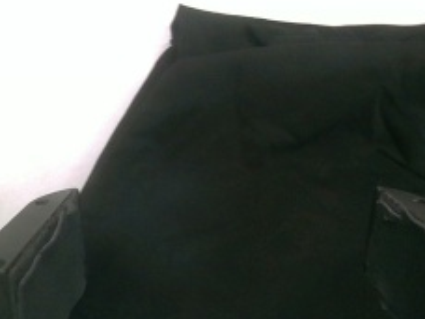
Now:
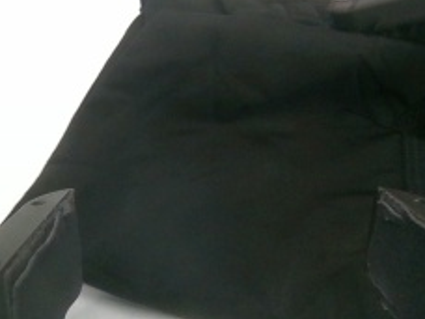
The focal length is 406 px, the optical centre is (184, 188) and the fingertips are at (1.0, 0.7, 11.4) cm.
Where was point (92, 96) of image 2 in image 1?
[113, 144]
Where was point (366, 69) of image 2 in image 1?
[390, 105]
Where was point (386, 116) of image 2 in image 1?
[420, 161]
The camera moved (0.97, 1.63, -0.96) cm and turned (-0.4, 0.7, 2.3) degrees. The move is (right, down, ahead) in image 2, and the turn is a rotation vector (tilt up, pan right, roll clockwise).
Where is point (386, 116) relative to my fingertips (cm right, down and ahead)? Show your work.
In image 1: (420, 161)
Lens distortion: small
Corrected for the turn = (420, 161) rotated by (0.4, -0.7, -2.3) degrees = (412, 149)
Parallax in y = 149 - 116 = 33 px
Pixels from centre = 149 - 188 = -39 px
Depth = (focal length × move down - pixels from centre × move ahead) / parallax = (406 × 1.63 - (-39) × (-0.96)) / 33 = (661.78 - 37.44) / 33 = 624.34 / 33 = 18.9 cm
Right of the camera = (x - centre x) × depth / focal length = (386 - 184) × 18.9 / 406 = 9.4 cm
Down from the camera = (y - centre y) × depth / focal length = (116 - 188) × 18.9 / 406 = -3.4 cm
Offset = (right, down, depth) - fingertips = (9.4, -3.4, 18.9) - (1.0, 0.7, 11.4) = (8.4, -4.1, 7.5) cm
Between the fingers? no
